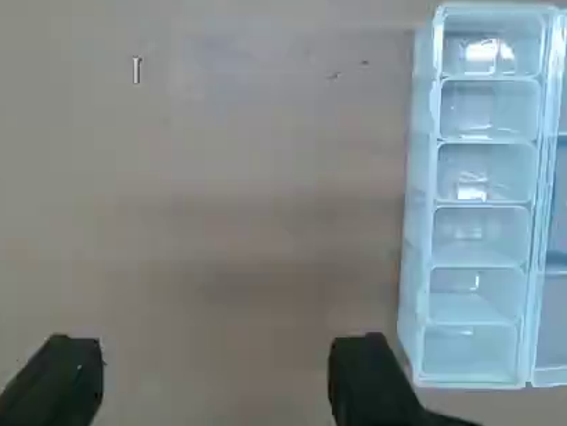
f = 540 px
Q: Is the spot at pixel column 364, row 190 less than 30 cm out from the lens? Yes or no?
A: No.
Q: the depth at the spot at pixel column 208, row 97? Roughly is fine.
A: 56 cm.
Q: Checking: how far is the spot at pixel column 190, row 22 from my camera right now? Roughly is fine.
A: 54 cm.
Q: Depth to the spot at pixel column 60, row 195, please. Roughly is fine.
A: 57 cm.
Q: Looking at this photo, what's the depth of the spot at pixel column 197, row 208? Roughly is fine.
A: 58 cm.
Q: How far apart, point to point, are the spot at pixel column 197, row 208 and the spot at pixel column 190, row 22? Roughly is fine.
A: 20 cm.
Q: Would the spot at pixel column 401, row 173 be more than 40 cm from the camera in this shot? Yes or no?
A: Yes.
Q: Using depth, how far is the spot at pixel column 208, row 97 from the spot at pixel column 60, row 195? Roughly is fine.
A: 19 cm.
